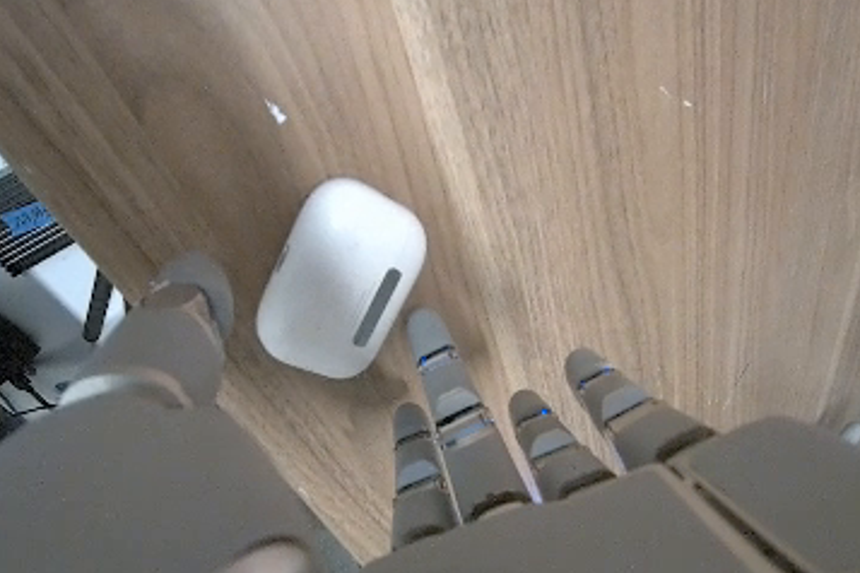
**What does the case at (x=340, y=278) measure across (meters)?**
0.040 m

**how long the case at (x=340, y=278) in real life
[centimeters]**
5.7 cm

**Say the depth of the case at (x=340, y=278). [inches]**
6.6 in

